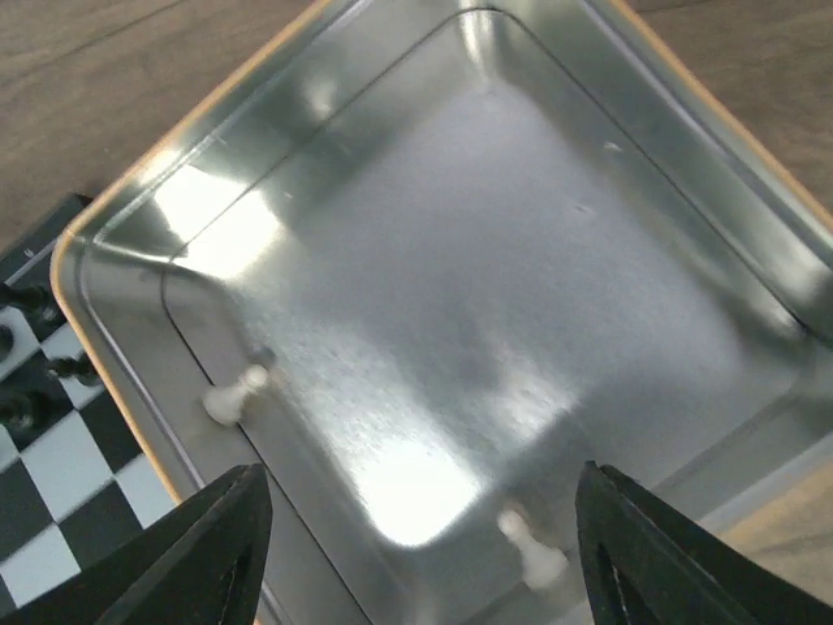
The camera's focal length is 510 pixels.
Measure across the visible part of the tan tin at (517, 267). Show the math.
Real span: about 18.1 cm
Opposite edges: (175, 499), (735, 120)
Apparent span = sqrt((735 - 175)^2 + (499 - 120)^2) = 676 px
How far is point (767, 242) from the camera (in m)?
0.148
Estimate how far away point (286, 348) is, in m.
0.200
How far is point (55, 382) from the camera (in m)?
0.203
